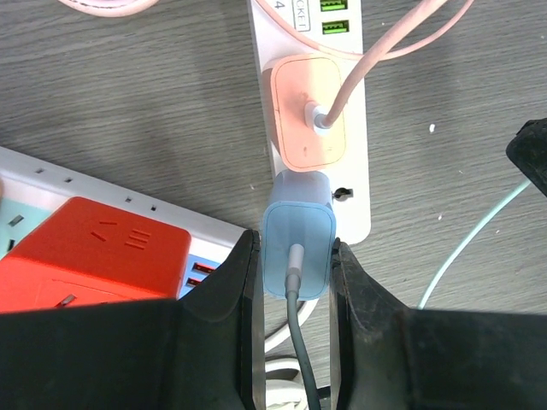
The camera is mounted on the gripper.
<question>Estimate how far from the lens the point at column 402, row 46 is. [m] Roughly is fine.</question>
<answer>0.20 m.</answer>
<question>Estimate how far from the lens the white power strip @ column 356, row 206 is. [m] Roughly is fine.</question>
<answer>0.20 m.</answer>
<question>Which of the desk @ column 118, row 102 and the blue plug @ column 297, row 231 is the camera farther from?</question>
<answer>The desk.</answer>
<question>Tell me the distance from the viewpoint to the point at column 99, row 56. [m] Roughly is fine.</question>
<answer>0.19 m.</answer>
<question>please estimate depth for the pink charger @ column 302, row 115
[m] Roughly is fine.</question>
<answer>0.13 m.</answer>
<question>Tell me the distance from the viewpoint to the point at column 90, row 230. [m] Roughly is fine.</question>
<answer>0.16 m.</answer>
<question>Is the point at column 80, row 245 nearer to the point the photo was taken from than the point at column 443, row 185? Write 1 for yes and 0 for no.</question>
<answer>1</answer>
<question>I'd like to know the distance between the blue plug @ column 297, row 231 and the pink charger @ column 302, row 115. [m] Roughly is fine.</question>
<answer>0.04 m.</answer>
